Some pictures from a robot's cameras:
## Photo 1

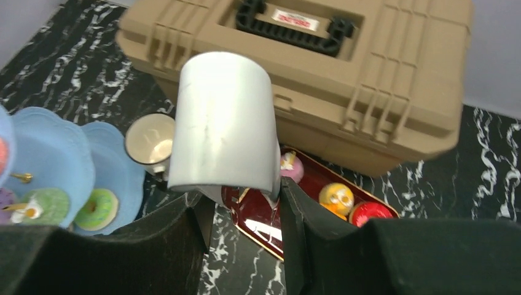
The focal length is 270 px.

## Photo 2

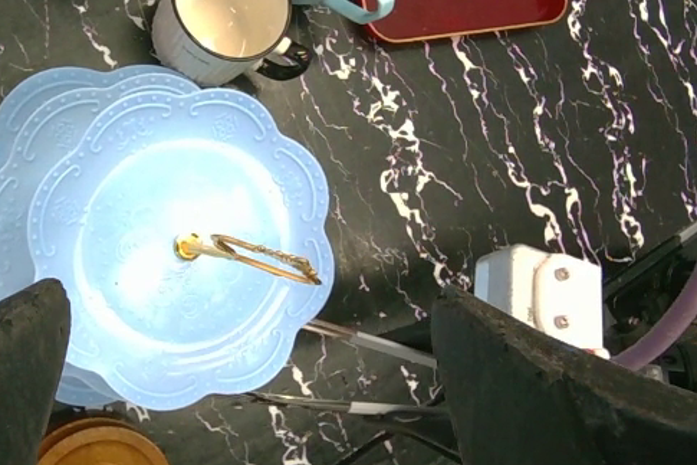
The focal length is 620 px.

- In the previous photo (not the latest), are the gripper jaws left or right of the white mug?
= right
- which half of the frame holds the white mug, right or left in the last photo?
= left
